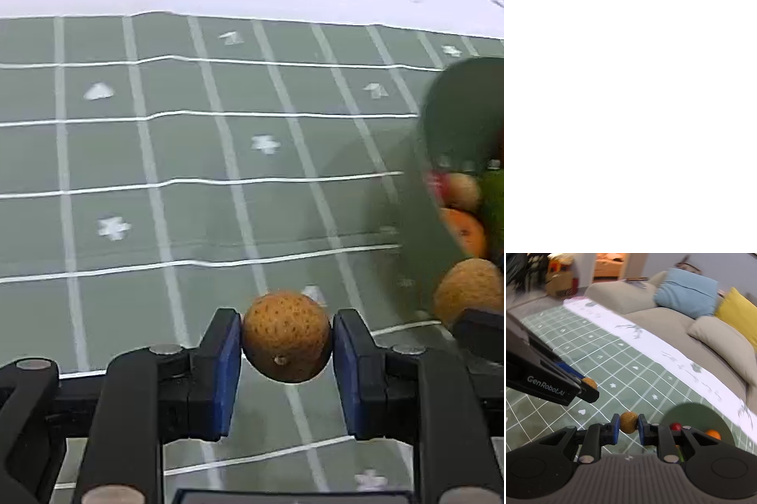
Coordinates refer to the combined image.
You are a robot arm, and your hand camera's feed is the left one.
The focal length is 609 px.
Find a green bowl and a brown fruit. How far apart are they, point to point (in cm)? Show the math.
Green bowl: pixel (453, 125), depth ≈ 36.6 cm
Brown fruit: pixel (286, 336), depth ≈ 14.6 cm
Difference in the image plane ≈ 12.3 cm
Depth difference = 36.6 − 14.6 = 22.0 cm
Distance = √(difference in the image plane² + depth difference²) = √(12.3² + 22.0²) = 25.2 cm
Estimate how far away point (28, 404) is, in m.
0.082
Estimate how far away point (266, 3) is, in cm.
45.2
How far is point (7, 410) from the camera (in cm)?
7.8
